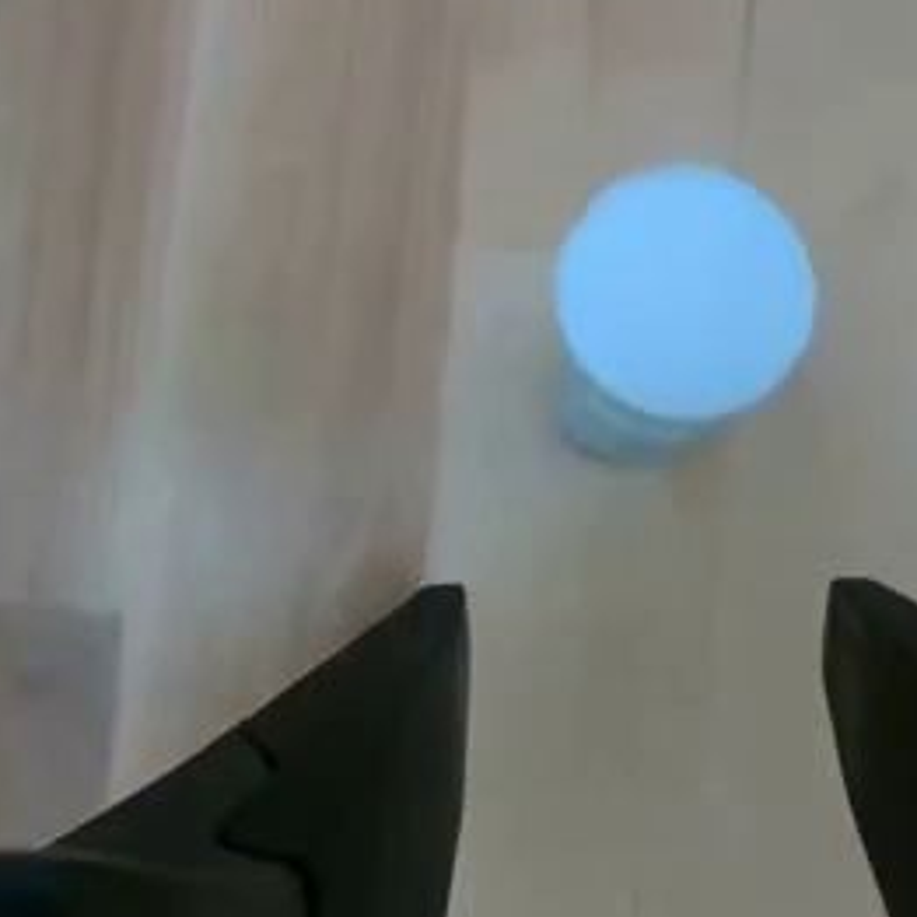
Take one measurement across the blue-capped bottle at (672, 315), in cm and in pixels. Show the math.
Real size ≈ 2.5 cm
Endpoints: (558, 315), (813, 315)
Size in the image = 813 - 558 = 255 px
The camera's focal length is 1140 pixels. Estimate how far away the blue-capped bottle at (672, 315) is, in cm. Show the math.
Depth = focal length × real size / size in the image = 1140 × 2.5 / 255 = 11.2 cm
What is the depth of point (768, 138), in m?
0.18
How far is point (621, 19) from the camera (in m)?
0.18
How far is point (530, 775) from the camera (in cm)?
16.7
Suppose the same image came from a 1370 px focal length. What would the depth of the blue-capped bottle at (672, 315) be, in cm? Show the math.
Depth = focal length × real size / size in the image = 1370 × 2.5 / 255 = 13.4 cm
